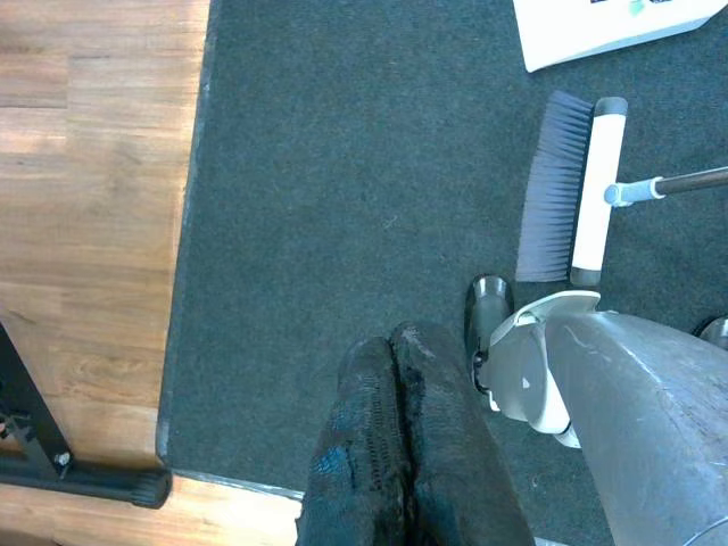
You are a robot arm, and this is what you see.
Compute the depth of the spot at pixel (464,245) in camera coordinates.

65.5 cm.

Okay, the spot at pixel (88,510) versus the spot at pixel (661,171): which one's closer to the camera?

The spot at pixel (661,171).

Say whether the spot at pixel (51,55) is located less than 39 cm from the camera that shot this. Yes or no?

No.

